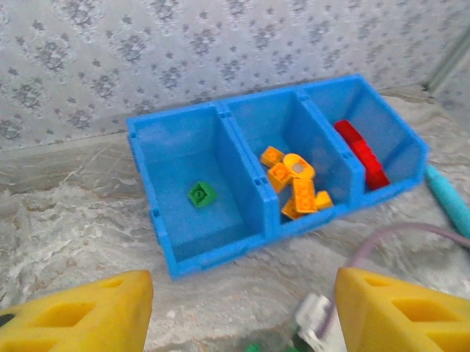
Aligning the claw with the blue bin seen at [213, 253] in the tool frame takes 39mm to the left and 194mm down.
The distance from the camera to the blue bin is 396mm.
